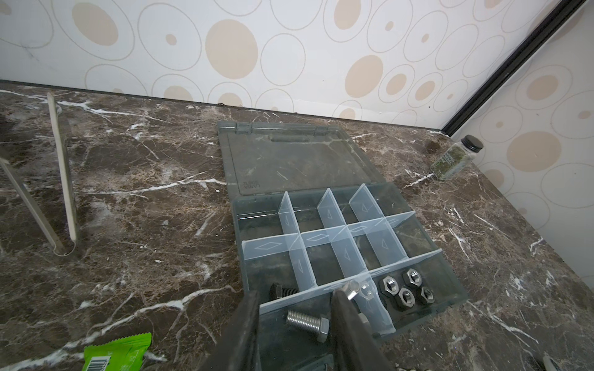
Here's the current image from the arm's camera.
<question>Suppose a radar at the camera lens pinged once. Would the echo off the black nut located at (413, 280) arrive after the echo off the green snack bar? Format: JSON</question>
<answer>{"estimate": "yes"}</answer>
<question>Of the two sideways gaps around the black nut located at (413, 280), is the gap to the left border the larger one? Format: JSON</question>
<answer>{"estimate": "yes"}</answer>
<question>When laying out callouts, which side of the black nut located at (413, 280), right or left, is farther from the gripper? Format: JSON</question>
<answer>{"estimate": "right"}</answer>
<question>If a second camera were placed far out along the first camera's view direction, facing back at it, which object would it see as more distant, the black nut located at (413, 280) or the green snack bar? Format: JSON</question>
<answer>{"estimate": "the green snack bar"}</answer>
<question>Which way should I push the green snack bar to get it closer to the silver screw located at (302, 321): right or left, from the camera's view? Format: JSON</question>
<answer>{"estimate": "right"}</answer>
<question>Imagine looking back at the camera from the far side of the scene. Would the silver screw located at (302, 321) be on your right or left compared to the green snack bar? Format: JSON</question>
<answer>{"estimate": "left"}</answer>
